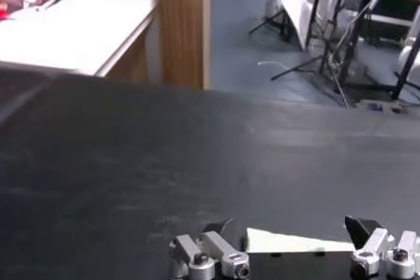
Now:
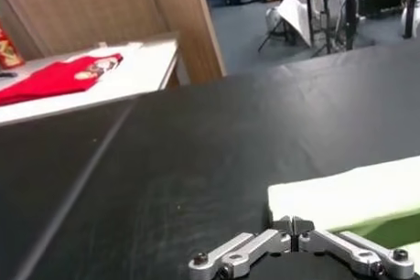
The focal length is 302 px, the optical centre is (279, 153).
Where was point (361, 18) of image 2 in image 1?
[360, 39]
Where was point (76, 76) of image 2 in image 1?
out of view
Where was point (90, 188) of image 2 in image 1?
out of view
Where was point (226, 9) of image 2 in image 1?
out of view
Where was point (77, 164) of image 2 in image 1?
out of view
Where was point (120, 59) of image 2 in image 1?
out of view
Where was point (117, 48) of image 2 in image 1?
out of view
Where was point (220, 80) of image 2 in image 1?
[198, 96]
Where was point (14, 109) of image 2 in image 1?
out of view
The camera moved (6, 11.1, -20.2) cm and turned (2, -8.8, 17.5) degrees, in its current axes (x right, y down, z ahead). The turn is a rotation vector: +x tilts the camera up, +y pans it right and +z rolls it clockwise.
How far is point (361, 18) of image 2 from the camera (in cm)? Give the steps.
In image 1: (360, 39)
Lens distortion: small
Corrected for the turn = (360, 39) rotated by (-2, 8.8, -17.5) degrees = (371, 19)
Parallax in x = 371 - 361 = 10 px
Pixels from centre = 371 - 279 = 92 px
Depth = (focal length * move right - pixels from centre * move ahead) / parallax = (302 * 6 - 92 * (-20.2)) / 10 = (1812 - (-1858.4)) / 10 = 3670.4 / 10 = 367.0 cm
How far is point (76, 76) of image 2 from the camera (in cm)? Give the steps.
In image 1: out of view, so can't triangulate
Depth by eye: about 73.6 cm
